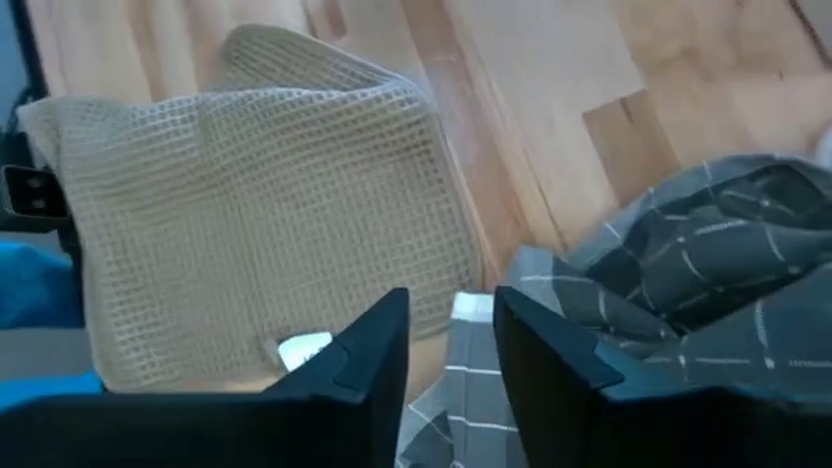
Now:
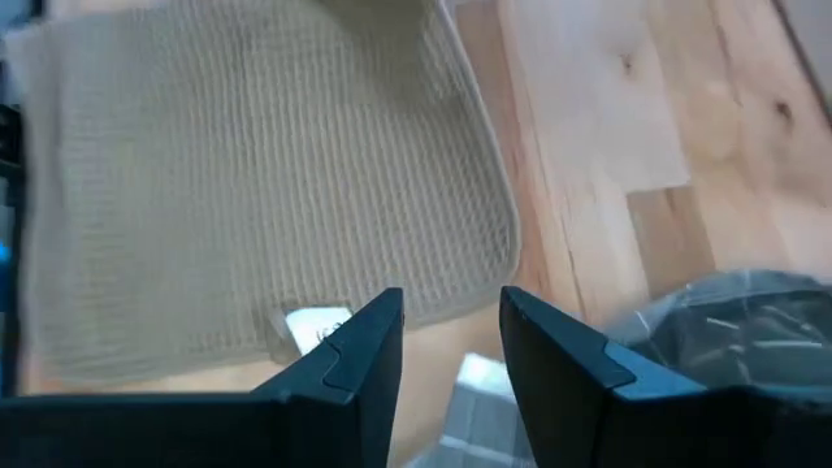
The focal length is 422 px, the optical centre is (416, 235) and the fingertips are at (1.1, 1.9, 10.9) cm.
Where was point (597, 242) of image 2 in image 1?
[562, 168]
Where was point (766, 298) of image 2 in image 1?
[727, 183]
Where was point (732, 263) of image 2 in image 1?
[693, 154]
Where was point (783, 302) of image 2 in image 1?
[743, 183]
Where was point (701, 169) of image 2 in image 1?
[654, 72]
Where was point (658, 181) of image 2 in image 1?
[612, 94]
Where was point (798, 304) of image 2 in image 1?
[759, 182]
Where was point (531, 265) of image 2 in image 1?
[505, 206]
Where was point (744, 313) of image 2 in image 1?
[707, 202]
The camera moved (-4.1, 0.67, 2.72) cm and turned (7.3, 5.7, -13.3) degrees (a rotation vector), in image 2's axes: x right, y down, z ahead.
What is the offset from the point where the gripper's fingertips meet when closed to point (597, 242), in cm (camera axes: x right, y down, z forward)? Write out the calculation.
Match in image 1: (562, 168)
Lens distortion: small
With the camera's turn undone = (562, 168) rotated by (-7.3, -5.7, 13.3) degrees = (521, 252)
Disparity in x = 521 - 597 = -76 px
Pixels from centre = 521 - 416 = 105 px
Depth = (focal length * move right - pixels from centre * move ahead) / disparity = (422 * (-4.1) - 105 * 2.72) / (-76) = (-1730.2 - 285.6) / (-76) = -2015.8 / (-76) = 26.5 cm
Right of the camera = (x - centre x) * depth / focal length = (597 - 416) * 26.5 / 422 = 11.4 cm
Down from the camera = (y - centre y) * depth / focal length = (242 - 235) * 26.5 / 422 = 0.4 cm
Offset = (right, down, depth) - fingertips = (11.4, 0.4, 26.5) - (1.1, 1.9, 10.9) = (10.3, -1.5, 15.6) cm
Between the fingers? no
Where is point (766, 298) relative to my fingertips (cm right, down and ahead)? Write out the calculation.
Match in image 1: (727, 183)
Lens distortion: small
With the camera's turn undone = (727, 183) rotated by (-7.3, -5.7, 13.3) degrees = (665, 302)
Disparity in x = 665 - 766 = -101 px
Pixels from centre = 665 - 416 = 249 px
Depth = (focal length * move right - pixels from centre * move ahead) / disparity = (422 * (-4.1) - 249 * 2.72) / (-101) = (-1730.2 - 677.28) / (-101) = -2407.48 / (-101) = 23.8 cm
Right of the camera ~ 20.0 cm
Down from the camera ~ 3.6 cm
Offset = (right, down, depth) - fingertips = (20.0, 3.6, 23.8) - (1.1, 1.9, 10.9) = (18.9, 1.7, 12.9) cm
Between the fingers? no
